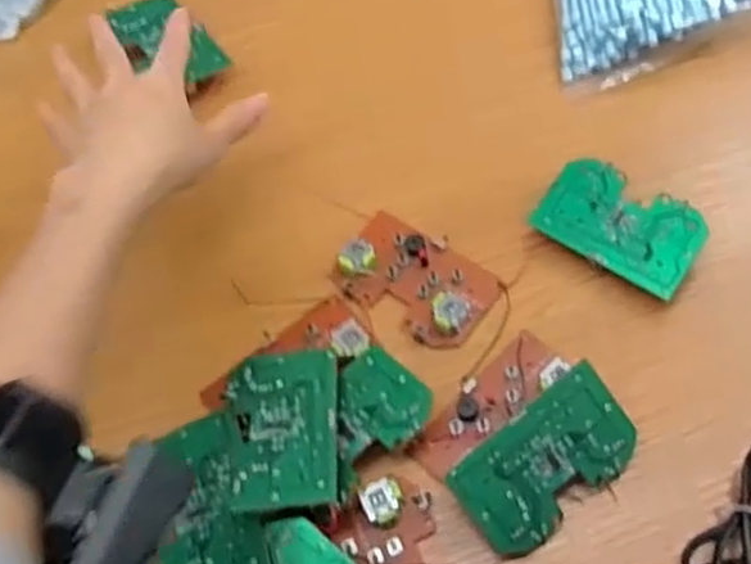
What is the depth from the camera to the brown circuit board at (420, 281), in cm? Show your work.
Opposite edges: (347, 243), (477, 327)
Real size parallel to the image plane ≈ 8.7 cm
Apparent size = √((477 - 347)² + (327 - 243)²) = 155 px
Focal length ≈ 880 px
Distance = focal length · real size / apparent size = 880 · 8.7 / 155 = 49.4 cm
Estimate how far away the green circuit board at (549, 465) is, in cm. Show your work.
Opposite edges: (474, 527), (620, 405)
Real size parallel to the image plane ≈ 9.3 cm
Apparent size = √((620 - 474)² + (527 - 405)²) = 190 px
Distance = focal length · real size / apparent size = 880 · 9.3 / 190 = 43.1 cm
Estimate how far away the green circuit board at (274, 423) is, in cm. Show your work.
Opposite edges: (279, 353), (279, 515)
Real size parallel to the image plane ≈ 7.9 cm
Apparent size = 515 - 353 = 162 px
Distance = focal length · real size / apparent size = 880 · 7.9 / 162 = 42.9 cm
